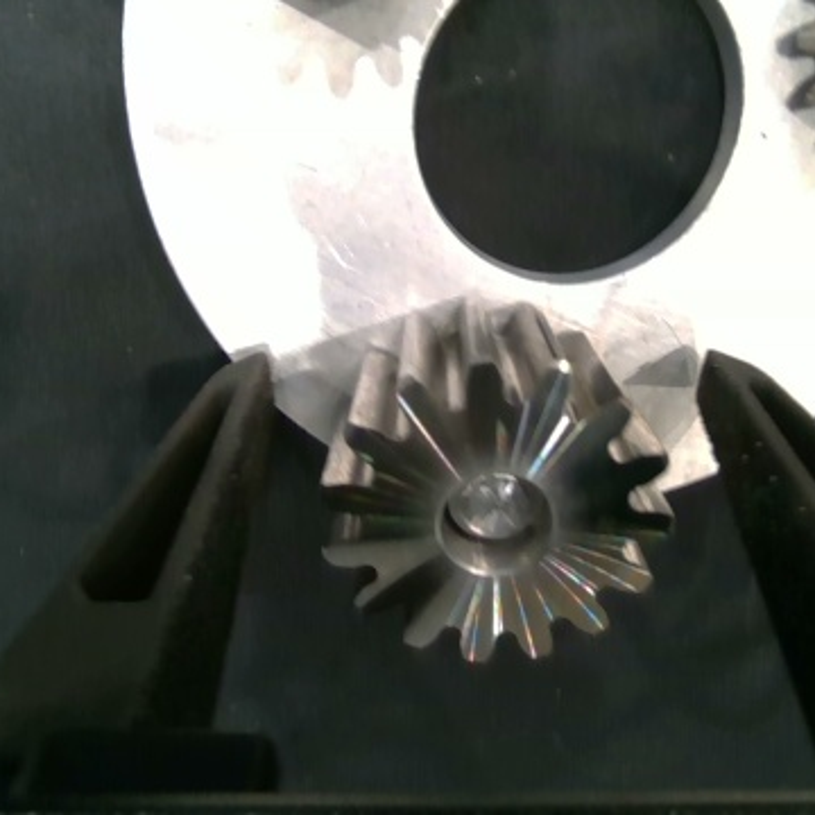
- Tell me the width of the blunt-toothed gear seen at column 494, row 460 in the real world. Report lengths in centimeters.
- 4.5 cm
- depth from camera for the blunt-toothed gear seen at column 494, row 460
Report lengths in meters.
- 0.101 m
